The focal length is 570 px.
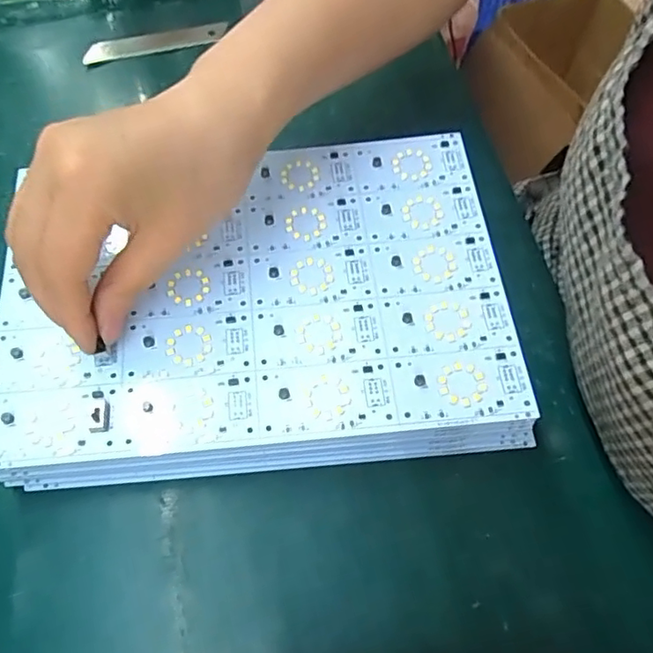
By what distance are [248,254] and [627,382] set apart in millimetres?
176

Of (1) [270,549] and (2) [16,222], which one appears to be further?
(1) [270,549]

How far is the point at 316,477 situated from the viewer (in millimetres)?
265

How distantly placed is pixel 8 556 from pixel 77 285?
0.13 metres

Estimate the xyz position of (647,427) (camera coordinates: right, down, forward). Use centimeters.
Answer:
(11.1, 3.6, 20.2)

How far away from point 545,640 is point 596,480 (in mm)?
76

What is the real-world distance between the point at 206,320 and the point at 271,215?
2.67 inches

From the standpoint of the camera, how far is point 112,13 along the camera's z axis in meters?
0.42

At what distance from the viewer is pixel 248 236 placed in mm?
292

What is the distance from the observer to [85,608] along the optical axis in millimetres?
235

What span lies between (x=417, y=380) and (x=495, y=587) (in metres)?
0.10

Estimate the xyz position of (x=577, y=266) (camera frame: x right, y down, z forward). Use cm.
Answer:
(10.0, -2.3, 23.4)

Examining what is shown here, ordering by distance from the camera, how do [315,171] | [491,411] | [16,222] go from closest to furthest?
1. [16,222]
2. [491,411]
3. [315,171]

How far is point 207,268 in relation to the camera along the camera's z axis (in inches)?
11.14

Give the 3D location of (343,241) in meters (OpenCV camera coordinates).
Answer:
(0.008, -0.043, 0.292)

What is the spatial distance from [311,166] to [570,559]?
23.1 cm

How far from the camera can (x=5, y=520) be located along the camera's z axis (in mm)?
251

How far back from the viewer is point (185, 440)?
0.790 feet

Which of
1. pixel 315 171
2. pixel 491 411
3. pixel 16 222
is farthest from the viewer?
pixel 315 171

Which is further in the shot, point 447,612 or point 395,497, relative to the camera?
point 395,497

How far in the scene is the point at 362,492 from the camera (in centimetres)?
26.3

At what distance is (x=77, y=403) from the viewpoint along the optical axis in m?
0.25

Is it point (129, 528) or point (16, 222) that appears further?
point (129, 528)
